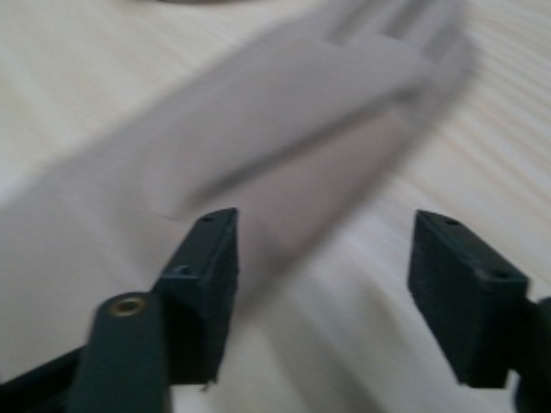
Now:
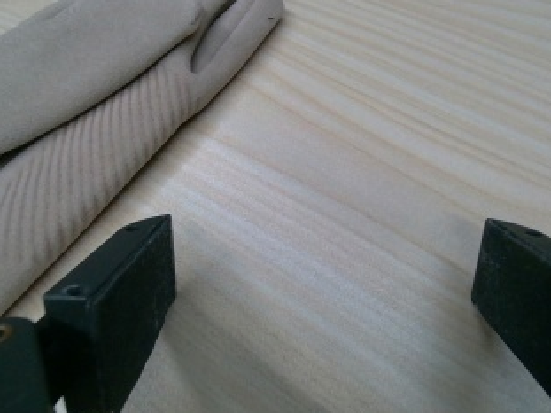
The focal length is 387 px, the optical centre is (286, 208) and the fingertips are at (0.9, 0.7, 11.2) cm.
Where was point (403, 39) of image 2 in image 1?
out of view
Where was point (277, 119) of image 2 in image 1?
[465, 171]
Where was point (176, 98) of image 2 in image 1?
[388, 142]
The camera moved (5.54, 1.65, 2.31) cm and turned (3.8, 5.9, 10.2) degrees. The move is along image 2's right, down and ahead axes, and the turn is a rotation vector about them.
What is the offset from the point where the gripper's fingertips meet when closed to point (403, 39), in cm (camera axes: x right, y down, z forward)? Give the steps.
In image 1: out of view, so can't triangulate
Depth by eye ~ 15.5 cm
Right of the camera = (x - centre x) * depth / focal length = (403 - 286) * 15.5 / 387 = 4.7 cm
Down from the camera = (y - centre y) * depth / focal length = (39 - 208) * 15.5 / 387 = -6.8 cm
Offset = (right, down, depth) - fingertips = (4.7, -6.8, 15.5) - (0.9, 0.7, 11.2) = (3.8, -7.5, 4.3) cm
Between the fingers? no
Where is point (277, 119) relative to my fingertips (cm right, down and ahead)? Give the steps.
In image 1: (465, 171)
Lens distortion: small
With the camera's turn undone = (465, 171) rotated by (-3.8, -5.9, -10.2) degrees = (411, 171)
Shift in x = 411 - 277 = 134 px
Pixels from centre = 411 - 286 = 125 px
Depth = (focal length * move right - pixels from centre * move ahead) / shift = (387 * 5.54 - 125 * 2.31) / 134 = (2143.98 - 288.75) / 134 = 1855.23 / 134 = 13.8 cm
Right of the camera = (x - centre x) * depth / focal length = (277 - 286) * 13.8 / 387 = -0.3 cm
Down from the camera = (y - centre y) * depth / focal length = (119 - 208) * 13.8 / 387 = -3.2 cm
Offset = (right, down, depth) - fingertips = (-0.3, -3.2, 13.8) - (0.9, 0.7, 11.2) = (-1.2, -3.9, 2.6) cm
Between the fingers? no
